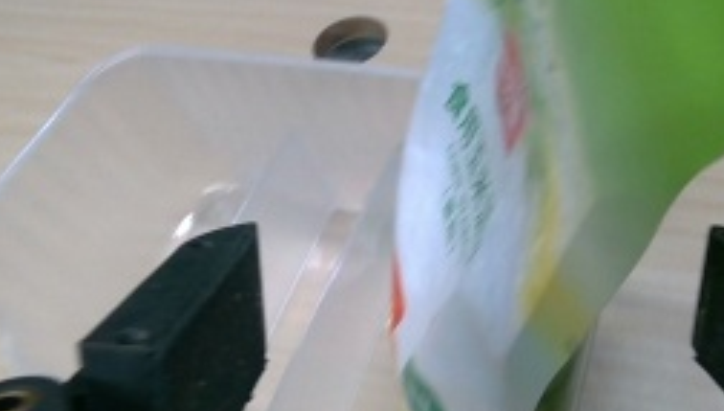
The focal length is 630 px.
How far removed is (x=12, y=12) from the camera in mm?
548

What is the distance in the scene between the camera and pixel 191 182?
34.7cm

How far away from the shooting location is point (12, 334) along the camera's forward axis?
268mm

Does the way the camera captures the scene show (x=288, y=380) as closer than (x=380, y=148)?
Yes

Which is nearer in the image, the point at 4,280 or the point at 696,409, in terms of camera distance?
the point at 696,409

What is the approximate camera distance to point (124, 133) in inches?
12.17

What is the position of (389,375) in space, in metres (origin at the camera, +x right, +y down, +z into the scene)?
(0.013, 0.073, 0.269)

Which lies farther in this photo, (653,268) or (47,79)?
(47,79)

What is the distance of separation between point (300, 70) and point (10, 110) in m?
0.301

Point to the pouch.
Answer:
(535, 194)

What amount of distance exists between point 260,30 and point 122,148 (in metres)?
0.170

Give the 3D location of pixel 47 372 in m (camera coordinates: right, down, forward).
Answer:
(-0.130, 0.070, 0.273)

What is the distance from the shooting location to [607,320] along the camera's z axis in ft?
0.843

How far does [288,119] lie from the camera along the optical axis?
28.9cm

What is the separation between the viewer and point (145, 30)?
481mm

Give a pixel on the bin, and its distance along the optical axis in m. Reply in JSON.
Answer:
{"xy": [147, 150], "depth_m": 0.322}

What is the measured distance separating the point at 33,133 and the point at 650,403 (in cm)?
41.2

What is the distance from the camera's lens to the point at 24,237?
27.3cm

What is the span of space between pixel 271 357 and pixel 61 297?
0.097m
